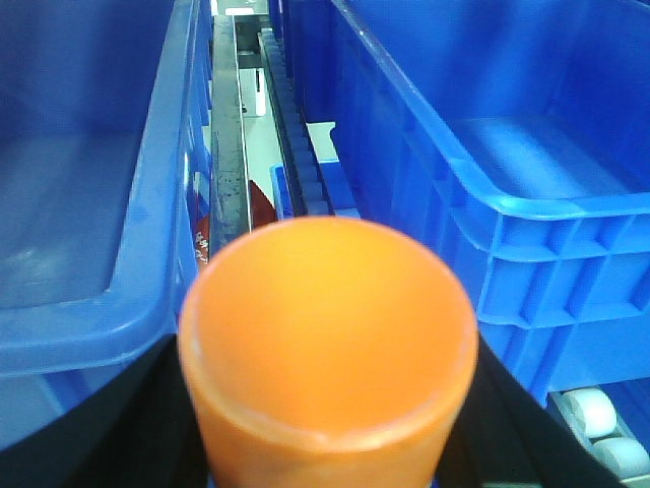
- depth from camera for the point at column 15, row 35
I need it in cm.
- That's 48 centimeters.
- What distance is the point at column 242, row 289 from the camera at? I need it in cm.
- 8 centimeters, roughly.
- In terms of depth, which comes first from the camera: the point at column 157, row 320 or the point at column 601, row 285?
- The point at column 157, row 320 is nearer the lens.
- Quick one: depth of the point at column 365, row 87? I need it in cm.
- That's 42 centimeters.
